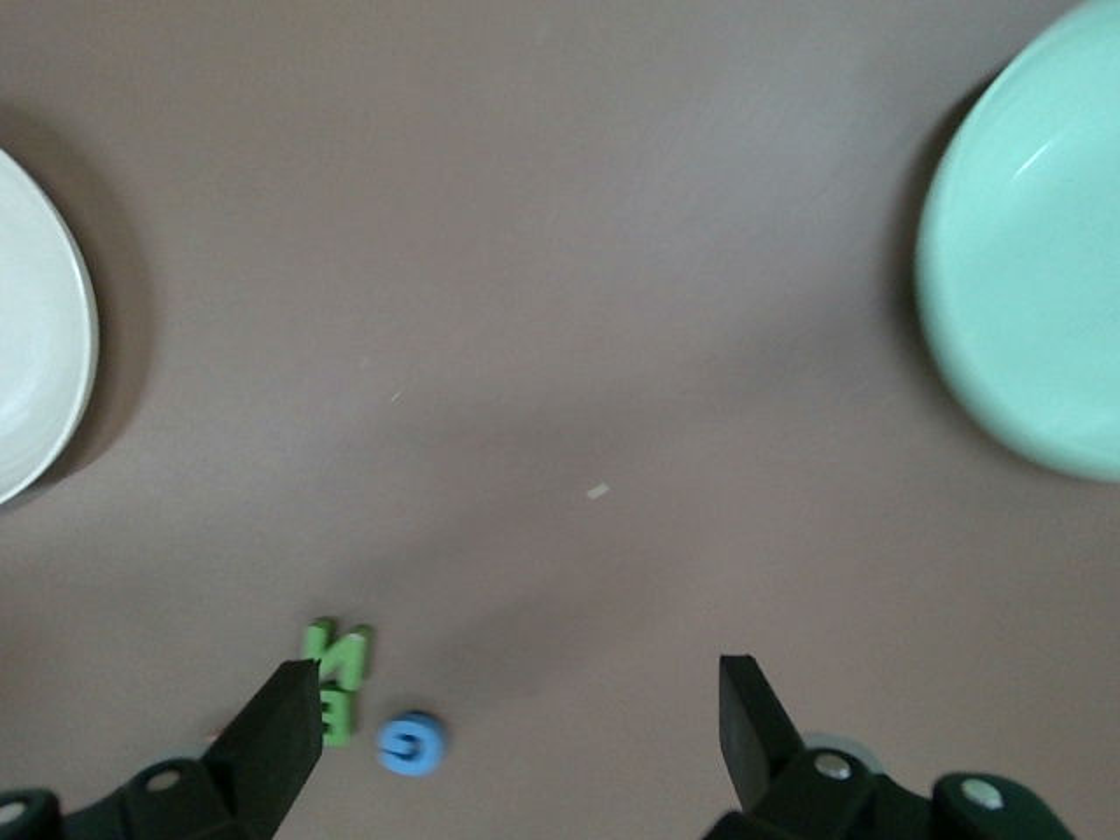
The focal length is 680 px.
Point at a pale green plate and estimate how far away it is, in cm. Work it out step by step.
Location: (1021, 219)
Edge pixels: (1018, 56), (1018, 452)
Apparent span = 452 - 56 = 396 px
Real span ~ 16.8 cm
Depth = focal length * real span / apparent span = 680 * 16.8 / 396 = 28.8 cm
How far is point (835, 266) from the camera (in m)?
0.31
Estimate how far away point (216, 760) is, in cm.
11.3
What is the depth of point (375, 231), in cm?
32.1
